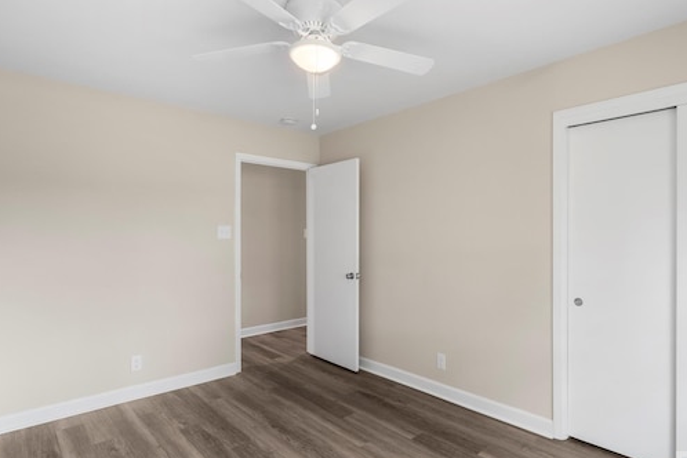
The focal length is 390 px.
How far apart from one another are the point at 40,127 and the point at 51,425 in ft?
6.92

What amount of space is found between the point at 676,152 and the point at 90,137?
3.92m

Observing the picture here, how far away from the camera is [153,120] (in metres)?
3.44

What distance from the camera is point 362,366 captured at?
3839 mm

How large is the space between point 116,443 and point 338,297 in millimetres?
2070

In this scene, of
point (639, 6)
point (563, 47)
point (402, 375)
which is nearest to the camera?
point (639, 6)

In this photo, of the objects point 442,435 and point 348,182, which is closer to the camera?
point 442,435

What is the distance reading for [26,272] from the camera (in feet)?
9.52

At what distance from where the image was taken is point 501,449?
2306mm

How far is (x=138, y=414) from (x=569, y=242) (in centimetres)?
331

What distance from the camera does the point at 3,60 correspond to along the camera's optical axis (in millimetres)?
2703

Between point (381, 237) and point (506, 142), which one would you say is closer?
point (506, 142)

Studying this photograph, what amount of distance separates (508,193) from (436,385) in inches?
65.7

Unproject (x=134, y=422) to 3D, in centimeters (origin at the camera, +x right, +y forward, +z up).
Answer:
(-147, 288, -139)

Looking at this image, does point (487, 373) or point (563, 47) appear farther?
point (487, 373)

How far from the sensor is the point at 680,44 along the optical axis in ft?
6.34

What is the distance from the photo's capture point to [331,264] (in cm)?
405

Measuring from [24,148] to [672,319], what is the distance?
4267 millimetres

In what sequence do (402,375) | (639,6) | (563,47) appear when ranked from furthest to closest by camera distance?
(402,375) > (563,47) > (639,6)

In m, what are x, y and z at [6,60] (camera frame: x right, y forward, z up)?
(-2.13, 2.70, 1.08)

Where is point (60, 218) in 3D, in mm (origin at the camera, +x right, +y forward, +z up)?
(-2049, 3027, 71)

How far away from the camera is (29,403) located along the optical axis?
9.49ft

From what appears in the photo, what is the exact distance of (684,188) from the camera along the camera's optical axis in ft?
6.25
